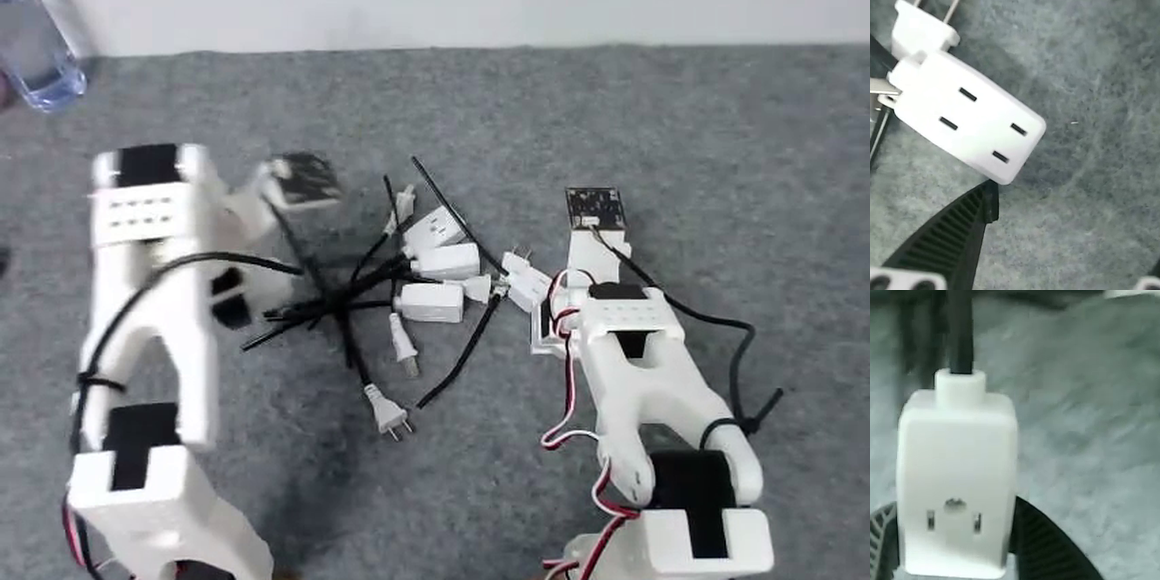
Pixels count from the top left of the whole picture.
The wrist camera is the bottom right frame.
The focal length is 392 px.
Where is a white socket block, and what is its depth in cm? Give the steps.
Position in the image: (955, 470)
Edges: (951, 576), (961, 376)
Apparent span = √((961 - 951)² + (576 - 376)²) = 200 px
True span ≈ 5.7 cm
Distance from the camera = focal length · true span / apparent span = 392 · 5.7 / 200 = 11.2 cm
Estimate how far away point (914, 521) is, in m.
0.11
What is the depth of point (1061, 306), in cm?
17.1
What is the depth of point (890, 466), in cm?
20.2
